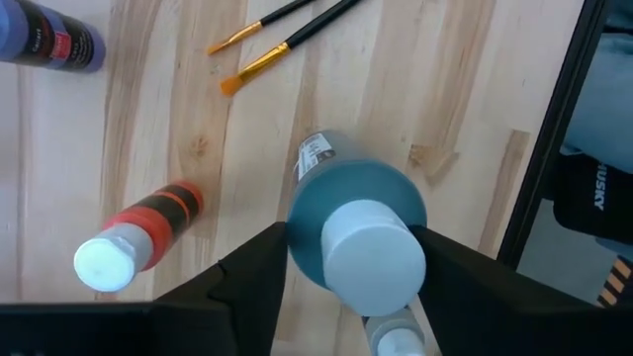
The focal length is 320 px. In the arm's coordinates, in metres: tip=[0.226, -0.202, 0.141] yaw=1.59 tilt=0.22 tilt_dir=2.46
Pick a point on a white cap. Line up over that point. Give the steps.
White cap: at (374, 261)
Going straight down, the gripper lands at: (349, 236)
Offset right in the image ≈ 0.000 m
Offset up in the image ≈ 0.003 m
Image right, in the arm's axes = (cos(yaw), sin(yaw)) = (cos(1.59), sin(1.59)) = (-0.019, 1.000)
Image up, in the arm's axes = (-sin(yaw), cos(yaw)) = (-1.000, -0.019)
Move = offset right × image right + offset up × image up = 0.000 × (-0.019, 1.000) + 0.003 × (-1.000, -0.019) = (-0.003, 0.000) m
Target = tip + move = (0.226, -0.202) + (-0.003, 0.000) = (0.223, -0.202) m
Distance to move = √((-0.003)² + 0.000²) = 0.003 m
Lined up before the move (within 0.02 m)? 0.003 < 0.02, so yes
